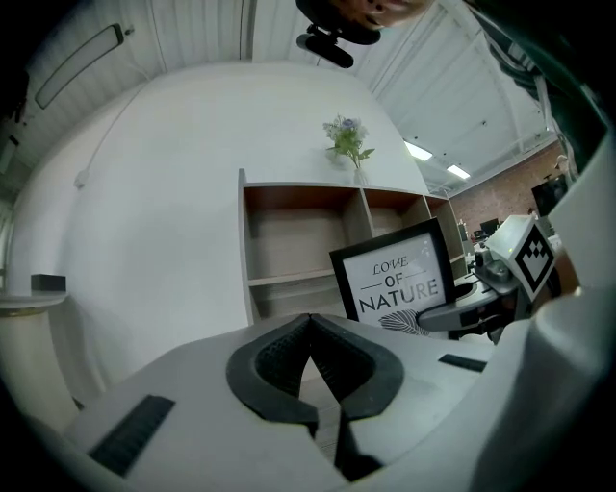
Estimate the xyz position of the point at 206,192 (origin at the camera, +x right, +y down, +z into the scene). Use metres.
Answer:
(-0.370, -0.188, 0.447)

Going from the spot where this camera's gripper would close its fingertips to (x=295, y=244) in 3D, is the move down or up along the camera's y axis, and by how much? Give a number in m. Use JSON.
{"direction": "up", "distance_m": 0.053}

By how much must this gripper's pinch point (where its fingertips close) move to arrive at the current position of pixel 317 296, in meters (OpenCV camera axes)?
(0.020, 0.122, 0.361)

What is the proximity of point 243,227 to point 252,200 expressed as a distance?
122 millimetres

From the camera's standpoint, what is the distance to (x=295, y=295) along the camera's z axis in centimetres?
45.4

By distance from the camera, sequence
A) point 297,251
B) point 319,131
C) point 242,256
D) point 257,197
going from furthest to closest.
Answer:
1. point 319,131
2. point 297,251
3. point 257,197
4. point 242,256

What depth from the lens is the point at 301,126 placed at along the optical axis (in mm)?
620

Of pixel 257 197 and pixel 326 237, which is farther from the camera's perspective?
pixel 326 237

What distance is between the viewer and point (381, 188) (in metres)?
0.434

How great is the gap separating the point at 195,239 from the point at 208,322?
0.271 metres

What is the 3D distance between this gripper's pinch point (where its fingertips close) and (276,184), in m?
0.322

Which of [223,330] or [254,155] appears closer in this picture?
[223,330]

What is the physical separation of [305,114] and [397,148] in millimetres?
646

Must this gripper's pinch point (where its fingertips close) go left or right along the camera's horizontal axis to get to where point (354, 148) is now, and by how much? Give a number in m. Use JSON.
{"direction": "right", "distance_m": 0.170}

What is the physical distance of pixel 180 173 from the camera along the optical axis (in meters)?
0.435

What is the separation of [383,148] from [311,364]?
1.152 m

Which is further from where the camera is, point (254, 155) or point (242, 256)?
point (254, 155)

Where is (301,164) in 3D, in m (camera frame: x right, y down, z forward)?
(-0.029, -0.332, 0.560)

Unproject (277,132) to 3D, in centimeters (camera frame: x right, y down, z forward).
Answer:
(-14.6, -52.9, 57.6)

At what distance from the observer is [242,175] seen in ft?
1.082

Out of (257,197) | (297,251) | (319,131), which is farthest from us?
(319,131)

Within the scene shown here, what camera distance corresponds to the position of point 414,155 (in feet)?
6.567

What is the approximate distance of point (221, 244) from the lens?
43.0 cm

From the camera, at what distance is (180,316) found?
0.350 m

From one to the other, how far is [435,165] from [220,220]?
492.0 cm

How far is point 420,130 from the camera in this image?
193.1cm

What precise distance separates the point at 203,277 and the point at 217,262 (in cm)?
6.5
